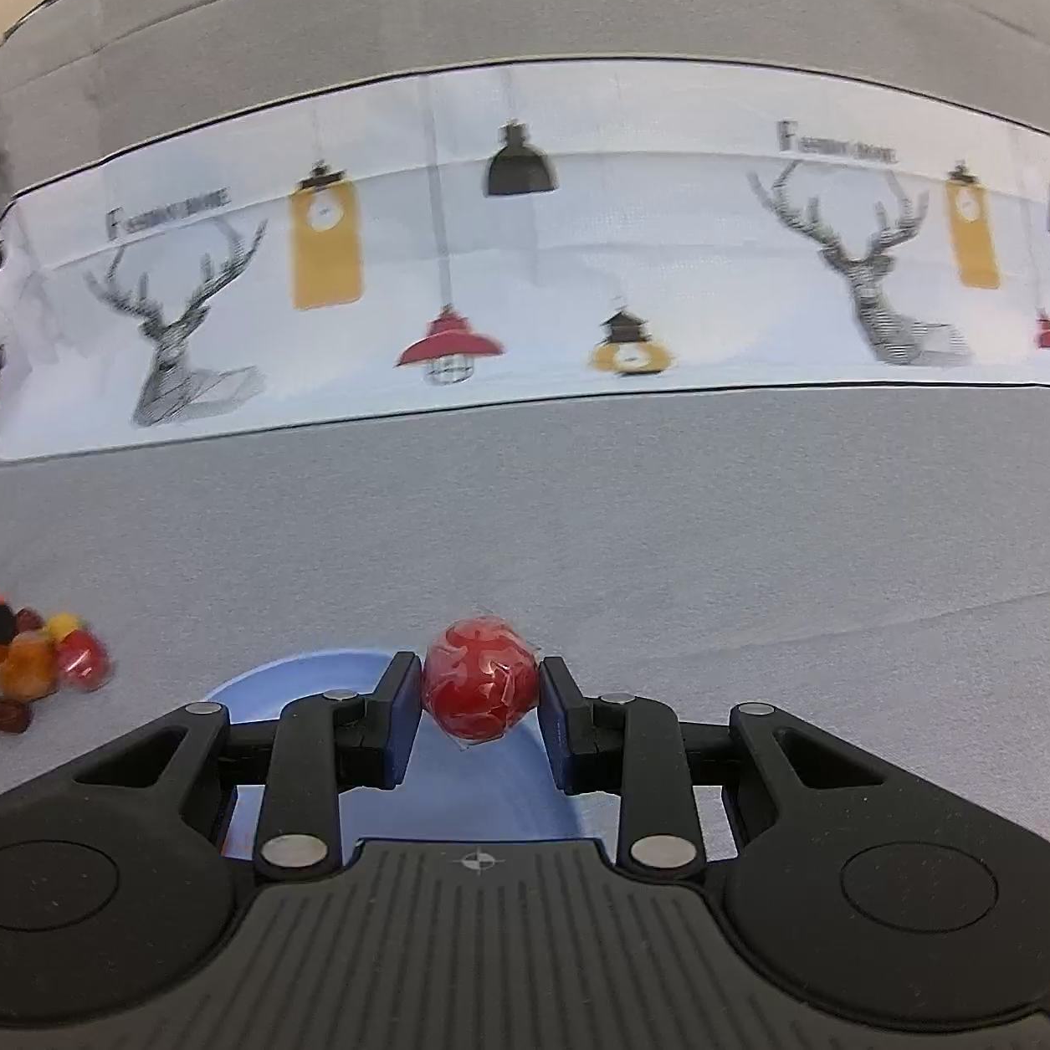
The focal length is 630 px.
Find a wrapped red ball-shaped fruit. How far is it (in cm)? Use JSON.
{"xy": [480, 691], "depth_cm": 13.4}
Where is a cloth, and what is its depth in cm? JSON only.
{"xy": [571, 297], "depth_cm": 47.0}
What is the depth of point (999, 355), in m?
0.42
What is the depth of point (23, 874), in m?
0.04
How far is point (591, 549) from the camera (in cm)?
33.0
